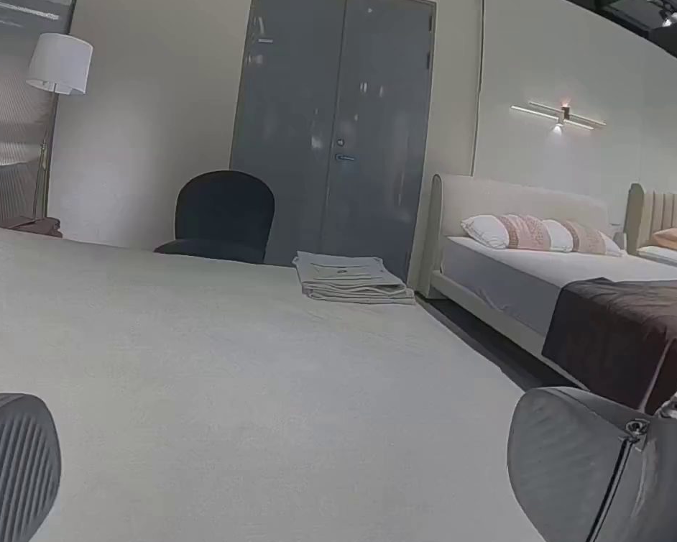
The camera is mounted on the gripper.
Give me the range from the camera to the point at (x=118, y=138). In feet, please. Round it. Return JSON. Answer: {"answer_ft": 8}
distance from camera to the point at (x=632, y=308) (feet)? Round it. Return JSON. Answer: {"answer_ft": 4}
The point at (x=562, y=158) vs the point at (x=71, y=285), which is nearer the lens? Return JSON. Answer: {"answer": "point at (x=71, y=285)"}
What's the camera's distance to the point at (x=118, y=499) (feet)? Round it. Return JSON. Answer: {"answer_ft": 1}
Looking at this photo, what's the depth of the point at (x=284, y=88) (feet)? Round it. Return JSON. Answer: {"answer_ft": 9}
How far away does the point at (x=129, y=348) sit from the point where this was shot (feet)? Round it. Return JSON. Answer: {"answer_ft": 2}
